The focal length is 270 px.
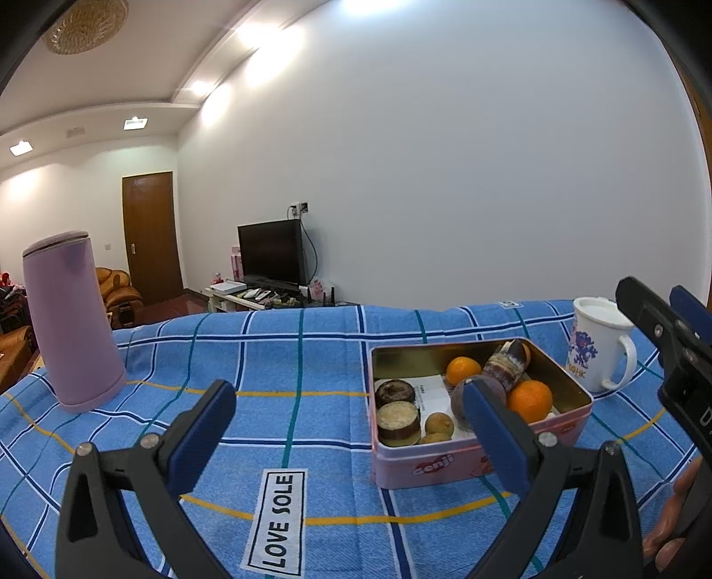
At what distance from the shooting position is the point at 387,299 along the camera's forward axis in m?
1.57

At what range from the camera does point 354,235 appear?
160.6 cm

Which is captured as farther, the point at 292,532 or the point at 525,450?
the point at 292,532

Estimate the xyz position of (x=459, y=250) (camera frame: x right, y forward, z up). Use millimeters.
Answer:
(542, 1227, 260)

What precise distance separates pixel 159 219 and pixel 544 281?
4.79 metres

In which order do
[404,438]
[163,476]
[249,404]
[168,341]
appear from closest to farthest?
[163,476] < [404,438] < [249,404] < [168,341]

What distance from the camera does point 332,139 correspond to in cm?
151.3

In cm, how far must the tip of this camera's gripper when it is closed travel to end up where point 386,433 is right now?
9.7

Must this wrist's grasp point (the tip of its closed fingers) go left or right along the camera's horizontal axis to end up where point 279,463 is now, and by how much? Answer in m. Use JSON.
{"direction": "left", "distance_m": 0.058}

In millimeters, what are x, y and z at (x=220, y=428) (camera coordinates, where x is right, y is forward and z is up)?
(-49, 88, -47)

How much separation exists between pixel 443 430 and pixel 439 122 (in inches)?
54.98

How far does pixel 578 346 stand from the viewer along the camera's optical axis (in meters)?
0.24

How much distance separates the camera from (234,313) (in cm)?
38.6

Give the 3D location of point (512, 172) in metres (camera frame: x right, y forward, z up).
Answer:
(0.735, 0.948, 0.591)

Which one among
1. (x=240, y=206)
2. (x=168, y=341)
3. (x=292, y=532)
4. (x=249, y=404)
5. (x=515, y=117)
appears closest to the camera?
(x=292, y=532)

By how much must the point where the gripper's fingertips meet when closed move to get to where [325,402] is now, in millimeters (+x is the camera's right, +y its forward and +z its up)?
(-24, 147, -70)

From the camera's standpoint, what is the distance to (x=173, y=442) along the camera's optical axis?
0.205ft

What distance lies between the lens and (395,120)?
1.23 meters

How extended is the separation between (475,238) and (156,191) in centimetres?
452.1

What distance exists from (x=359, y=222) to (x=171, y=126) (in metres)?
3.95

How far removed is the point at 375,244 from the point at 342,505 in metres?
1.46

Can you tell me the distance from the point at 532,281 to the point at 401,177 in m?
0.84

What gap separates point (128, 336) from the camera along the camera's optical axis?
1.192 ft

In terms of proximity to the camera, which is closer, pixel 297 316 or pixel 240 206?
pixel 297 316

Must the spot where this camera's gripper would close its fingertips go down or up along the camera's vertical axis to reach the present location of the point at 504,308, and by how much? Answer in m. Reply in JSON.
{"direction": "up", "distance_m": 0.028}

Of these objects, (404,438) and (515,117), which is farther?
(515,117)

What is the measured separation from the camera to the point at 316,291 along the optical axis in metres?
1.69
